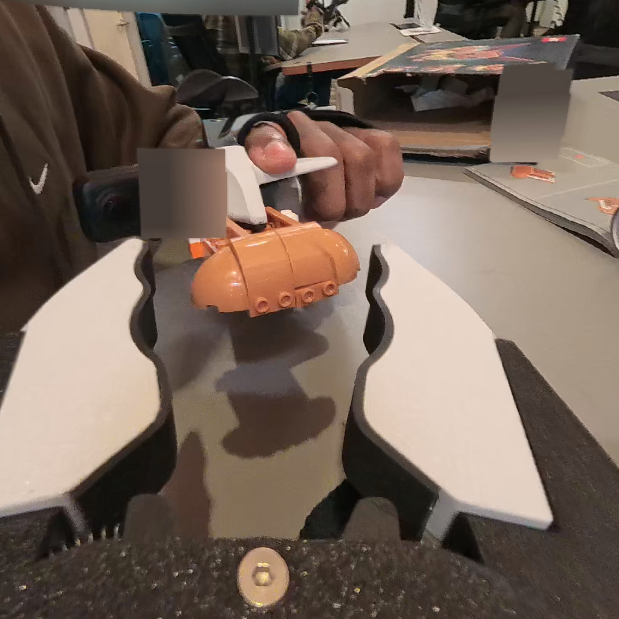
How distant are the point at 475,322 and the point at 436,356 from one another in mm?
17

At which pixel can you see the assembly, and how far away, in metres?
(273, 272), 0.139 metres

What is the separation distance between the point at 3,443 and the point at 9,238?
237mm

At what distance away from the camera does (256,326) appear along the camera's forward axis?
0.31 m

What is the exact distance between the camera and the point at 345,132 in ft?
0.82

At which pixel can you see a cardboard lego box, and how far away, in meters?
(442, 99), 0.665 meters

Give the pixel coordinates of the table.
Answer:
(505,326)

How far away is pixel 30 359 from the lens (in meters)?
0.08

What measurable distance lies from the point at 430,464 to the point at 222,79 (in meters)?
0.60

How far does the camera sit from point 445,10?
3.45m

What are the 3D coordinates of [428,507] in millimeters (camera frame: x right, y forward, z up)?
(16, 70, -28)

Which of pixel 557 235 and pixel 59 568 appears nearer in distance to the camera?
pixel 59 568

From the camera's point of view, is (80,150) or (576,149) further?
(576,149)

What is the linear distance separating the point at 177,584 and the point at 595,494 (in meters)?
0.06

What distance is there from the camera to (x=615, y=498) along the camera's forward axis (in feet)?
0.23

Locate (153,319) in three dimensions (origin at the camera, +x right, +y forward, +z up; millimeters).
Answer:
(-39, 103, -2)

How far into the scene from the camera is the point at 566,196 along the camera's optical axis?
41.7 centimetres

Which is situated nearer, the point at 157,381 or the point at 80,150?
the point at 157,381

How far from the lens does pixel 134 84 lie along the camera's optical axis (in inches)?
14.65

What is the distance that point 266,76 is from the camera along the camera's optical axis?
176.4 centimetres
